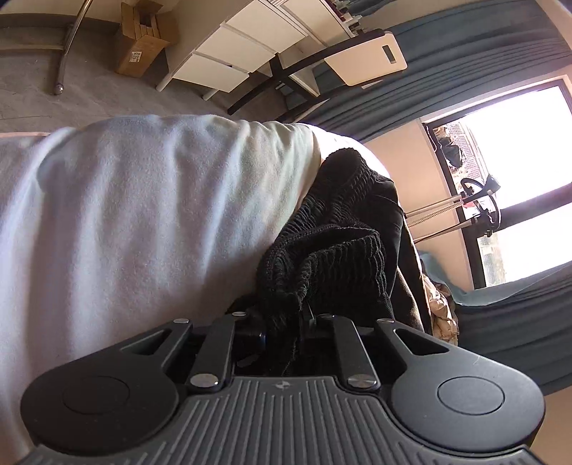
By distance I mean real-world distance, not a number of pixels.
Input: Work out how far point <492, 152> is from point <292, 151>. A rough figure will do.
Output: About 1997 mm
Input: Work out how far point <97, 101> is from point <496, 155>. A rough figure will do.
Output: About 2355 mm
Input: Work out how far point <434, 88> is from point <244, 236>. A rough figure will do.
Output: About 1826 mm
